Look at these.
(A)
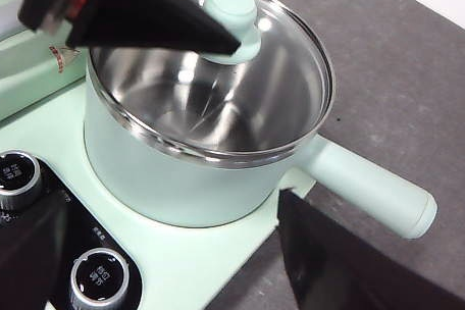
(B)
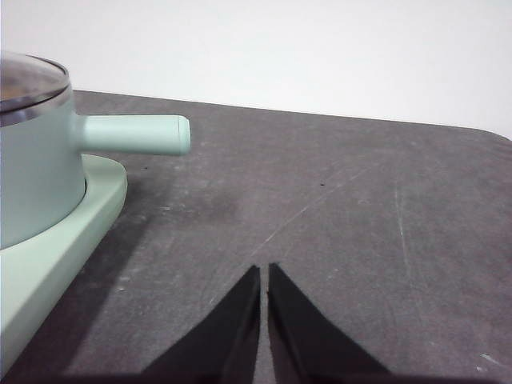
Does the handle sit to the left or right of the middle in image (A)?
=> right
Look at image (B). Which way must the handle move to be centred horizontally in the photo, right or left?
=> right
